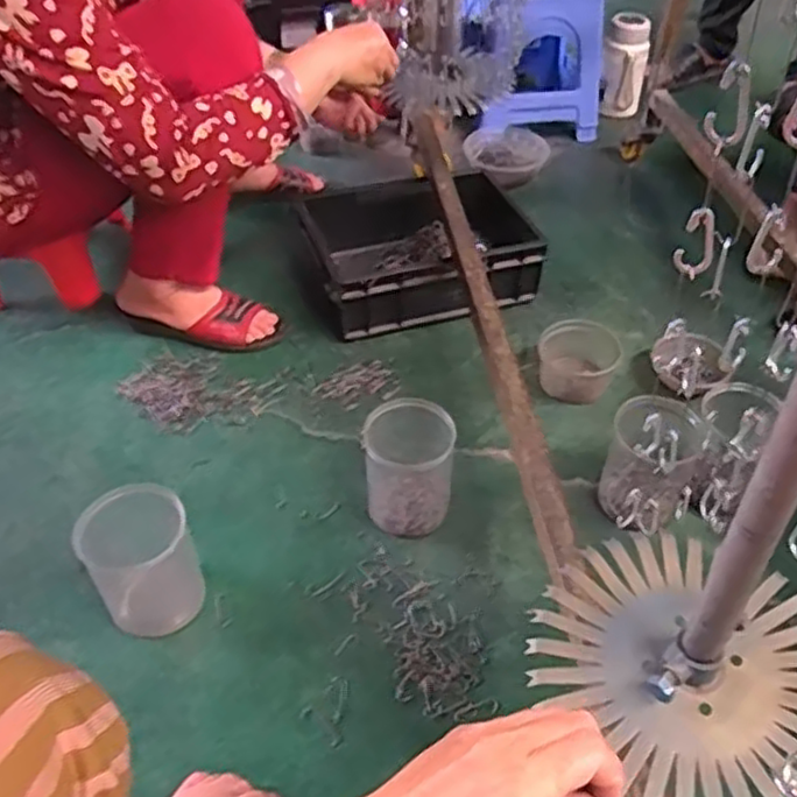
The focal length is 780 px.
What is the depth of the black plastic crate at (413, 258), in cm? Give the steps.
Endpoints: (323, 286), (544, 239)
Actual span ≈ 36.9 cm
Span in pixels = √((544 - 323)² + (286 - 239)²) = 226 px
Depth = focal length · actual span / span in pixels = 780 · 36.9 / 226 = 127.4 cm
